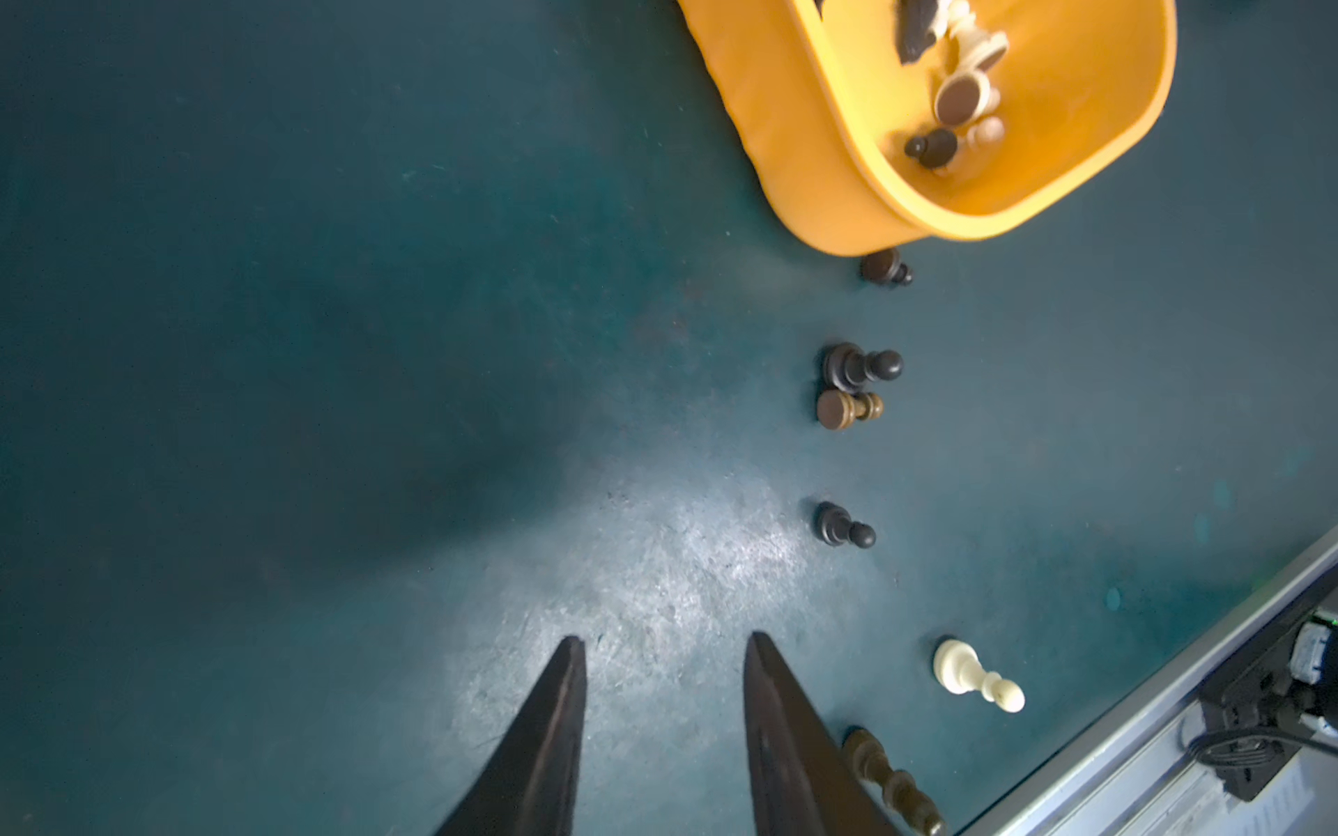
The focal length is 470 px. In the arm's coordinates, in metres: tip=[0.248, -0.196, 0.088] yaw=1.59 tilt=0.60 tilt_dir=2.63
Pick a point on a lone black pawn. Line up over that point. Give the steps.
Lone black pawn: at (842, 524)
Spot straight below the gripper: (594, 566)
Error right in the image ≈ 0.099 m
Error up in the image ≈ 0.009 m
Image right, in the arm's axes = (cos(yaw), sin(yaw)) = (cos(1.59), sin(1.59)) = (-0.019, 1.000)
Image up, in the arm's axes = (-sin(yaw), cos(yaw)) = (-1.000, -0.019)
Move = error right · image right + error up · image up = 0.099 · (-0.019, 1.000) + 0.009 · (-1.000, -0.019) = (-0.011, 0.099) m
Goal = tip + move = (0.248, -0.196) + (-0.011, 0.099) = (0.237, -0.097) m
Length of the move = √((-0.011)² + 0.099²) = 0.100 m
Lined up to begin with (within 0.02 m)? 0.100 ≥ 0.02, so no
